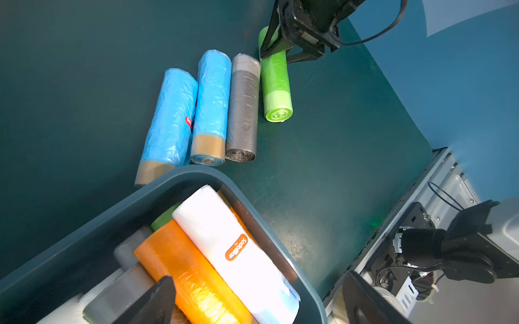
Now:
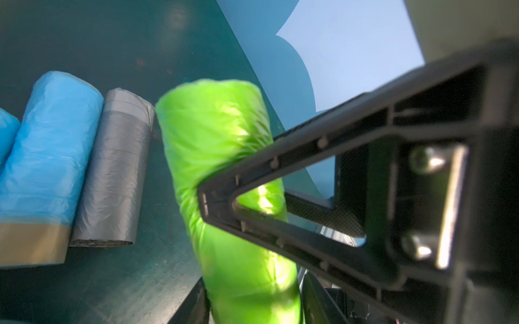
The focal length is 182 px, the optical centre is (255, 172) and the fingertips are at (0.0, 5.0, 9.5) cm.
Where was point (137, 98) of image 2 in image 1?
[250, 58]
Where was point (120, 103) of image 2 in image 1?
[241, 64]
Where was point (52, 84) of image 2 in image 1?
[208, 58]
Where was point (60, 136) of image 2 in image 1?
[216, 89]
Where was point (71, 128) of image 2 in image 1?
[220, 84]
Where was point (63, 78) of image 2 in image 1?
[213, 53]
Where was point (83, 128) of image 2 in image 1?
[225, 84]
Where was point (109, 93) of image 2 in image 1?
[234, 58]
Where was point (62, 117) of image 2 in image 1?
[216, 78]
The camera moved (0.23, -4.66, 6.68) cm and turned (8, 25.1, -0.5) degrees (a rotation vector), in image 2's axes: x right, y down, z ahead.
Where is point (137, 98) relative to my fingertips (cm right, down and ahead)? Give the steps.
Match in image 1: (250, 58)
Lens distortion: small
Corrected for the turn = (250, 58) rotated by (-8, -25.1, 0.5) degrees = (168, 80)
Disparity in x = 168 - 137 = 31 px
Pixels from centre = 168 - 255 = -87 px
Depth = (focal length * move right - pixels from centre * move ahead) / disparity = (182 * 0.23 - (-87) * 6.68) / 31 = (41.86 - (-581.16)) / 31 = 623.02 / 31 = 20.1 cm
Right of the camera ~ -13.1 cm
Down from the camera ~ -7.7 cm
Offset = (right, down, depth) - fingertips = (-13.1, -7.7, 20.1) - (0.0, 5.0, 9.5) = (-13.1, -12.7, 10.6) cm
Would the fingertips close on that exact spot? no
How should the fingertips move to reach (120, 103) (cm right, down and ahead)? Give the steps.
Match in image 1: (241, 64)
Lens distortion: small
Corrected for the turn = (241, 64) rotated by (-8, -25.1, 0.5) degrees = (158, 84)
Disparity in x = 158 - 120 = 38 px
Pixels from centre = 158 - 255 = -97 px
Depth = (focal length * move right - pixels from centre * move ahead) / disparity = (182 * 0.23 - (-97) * 6.68) / 38 = (41.86 - (-647.96)) / 38 = 689.82 / 38 = 18.2 cm
Right of the camera ~ -13.5 cm
Down from the camera ~ -6.6 cm
Offset = (right, down, depth) - fingertips = (-13.5, -6.6, 18.2) - (0.0, 5.0, 9.5) = (-13.5, -11.6, 8.7) cm
Would the fingertips close on that exact spot? no
